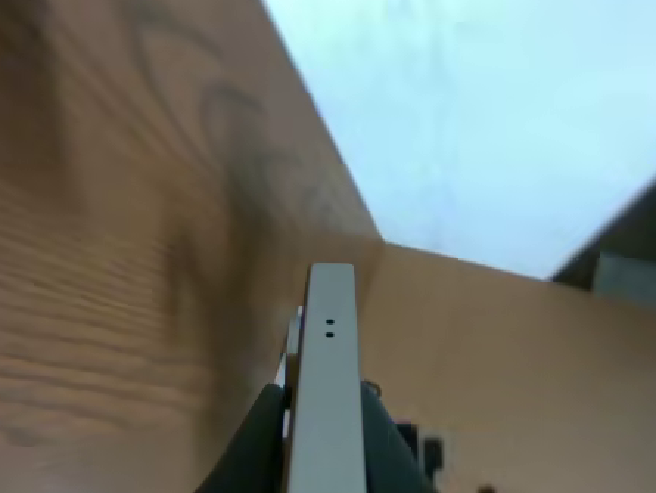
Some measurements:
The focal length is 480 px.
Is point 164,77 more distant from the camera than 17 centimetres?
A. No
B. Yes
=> B.
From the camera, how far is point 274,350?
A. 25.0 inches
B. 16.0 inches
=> A.
